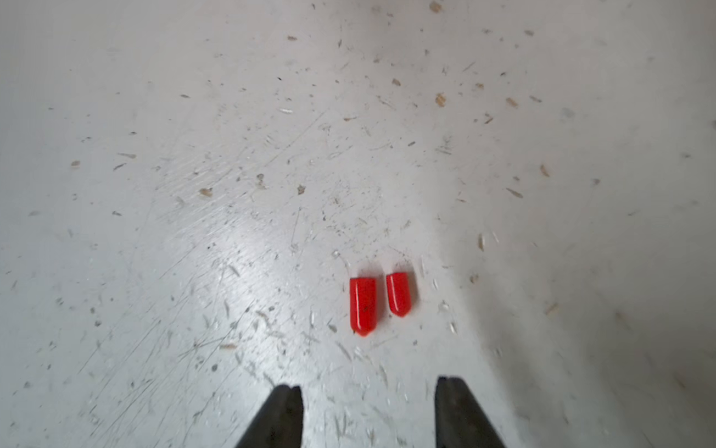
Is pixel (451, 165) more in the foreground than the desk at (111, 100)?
Yes.
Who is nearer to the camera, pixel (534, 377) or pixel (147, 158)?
Pixel (534, 377).
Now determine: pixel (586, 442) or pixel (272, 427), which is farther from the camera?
Pixel (586, 442).
